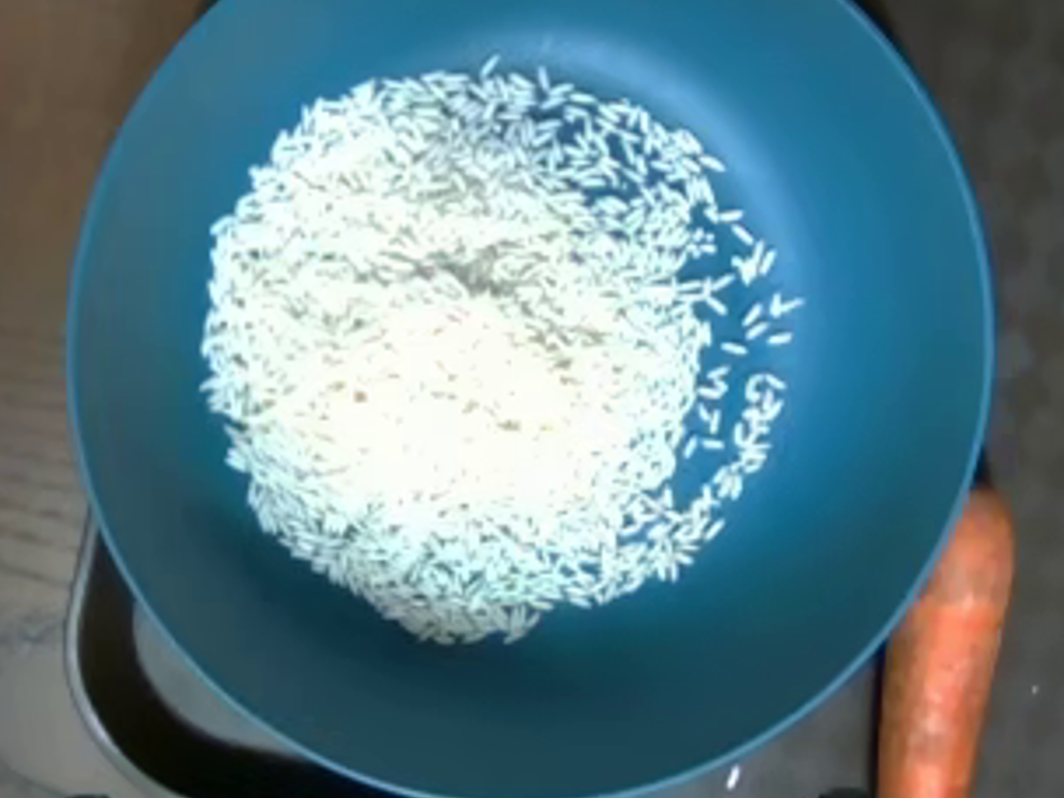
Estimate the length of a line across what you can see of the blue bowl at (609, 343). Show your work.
True span ≈ 20.5 cm
Opposite edges: (71, 343), (988, 343)
Span in the image = 988 - 71 = 917 px
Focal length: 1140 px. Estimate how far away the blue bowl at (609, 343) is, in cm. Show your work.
Distance = focal length · true span / span in the image = 1140 · 20.5 / 917 = 25.5 cm
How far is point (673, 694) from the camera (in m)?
0.285
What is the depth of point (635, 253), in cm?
28.9
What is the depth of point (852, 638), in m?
0.268
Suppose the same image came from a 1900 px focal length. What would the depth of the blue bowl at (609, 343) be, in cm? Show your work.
Distance = focal length · true span / span in the image = 1900 · 20.5 / 917 = 42.5 cm
